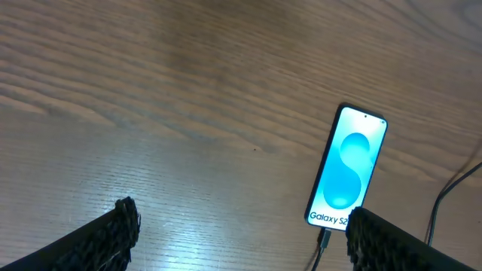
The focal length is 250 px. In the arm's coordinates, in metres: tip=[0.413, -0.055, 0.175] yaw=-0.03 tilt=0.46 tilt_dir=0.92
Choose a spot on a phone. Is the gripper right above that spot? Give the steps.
Phone: pixel (348, 165)
Spot straight below the gripper: (195, 151)
Error right in the image ≈ 0.192 m
Error up in the image ≈ -0.023 m
Image right, in the arm's axes = (cos(yaw), sin(yaw)) = (cos(-0.03), sin(-0.03)) = (1.000, -0.030)
Image up, in the arm's axes = (-sin(yaw), cos(yaw)) = (0.030, 1.000)
Move = error right × image right + error up × image up = 0.192 × (1.000, -0.030) + (-0.023) × (0.030, 1.000) = (0.191, -0.029) m
New position = tip + move = (0.413, -0.055) + (0.191, -0.029) = (0.604, -0.084) m
Distance to move = √(0.191² + (-0.029)²) = 0.193 m
Lined up (within 0.02 m)? 0.193 ≥ 0.02, so no
